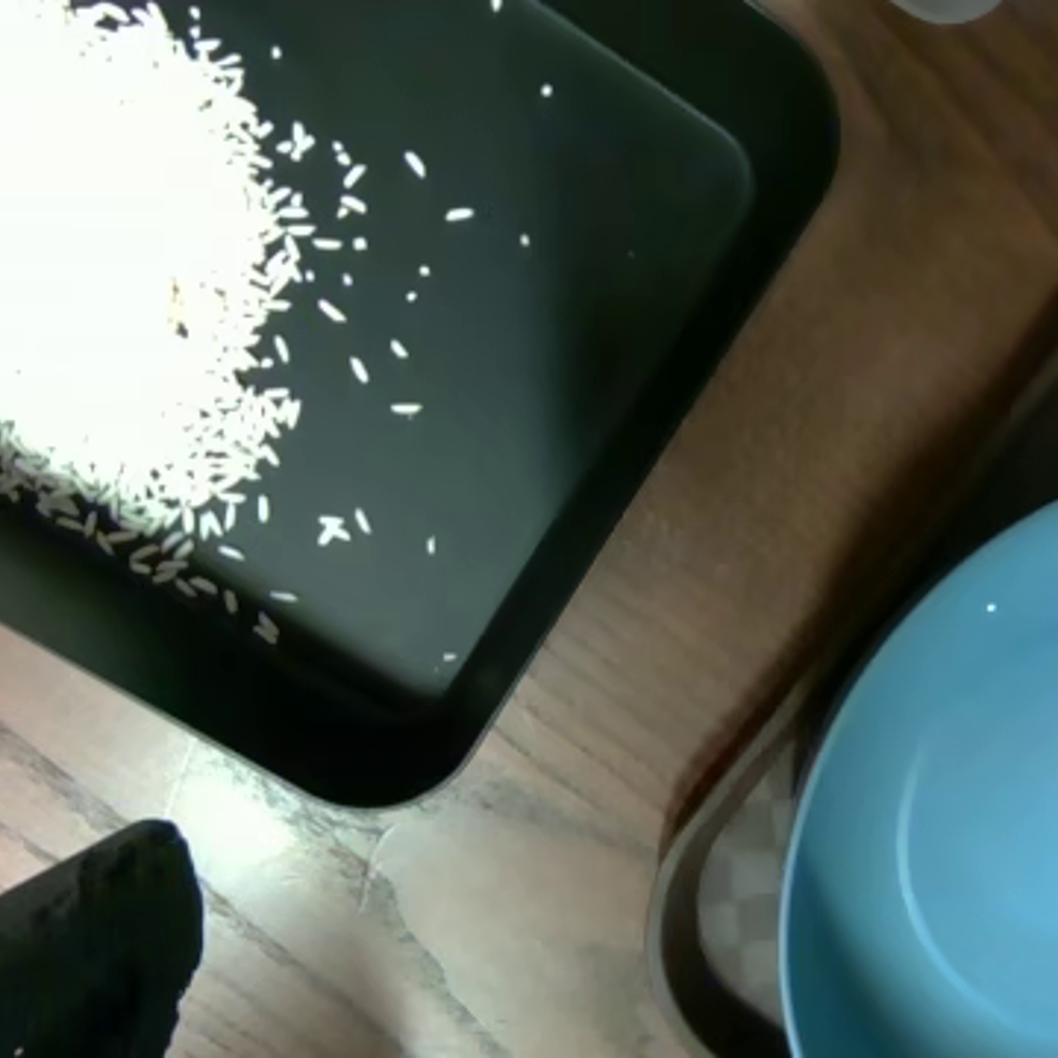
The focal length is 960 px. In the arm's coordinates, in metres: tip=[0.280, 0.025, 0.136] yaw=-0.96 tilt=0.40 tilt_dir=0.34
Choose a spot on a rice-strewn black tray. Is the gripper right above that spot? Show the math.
Rice-strewn black tray: at (656, 163)
Where the gripper would land: (573, 625)
Error right in the image ≈ 0.019 m
Error up in the image ≈ 0.112 m
Image right, in the arm's axes = (cos(yaw), sin(yaw)) = (cos(-0.96), sin(-0.96)) = (0.574, -0.819)
Image up, in the arm's axes = (-sin(yaw), cos(yaw)) = (0.819, 0.574)
Move = error right × image right + error up × image up = 0.019 × (0.574, -0.819) + 0.112 × (0.819, 0.574) = (0.103, 0.049) m
Target = tip + move = (0.280, 0.025) + (0.103, 0.049) = (0.383, 0.074) m
Length of the move = √(0.103² + 0.049²) = 0.114 m
Lined up (within 0.02 m)? 0.114 ≥ 0.02, so no
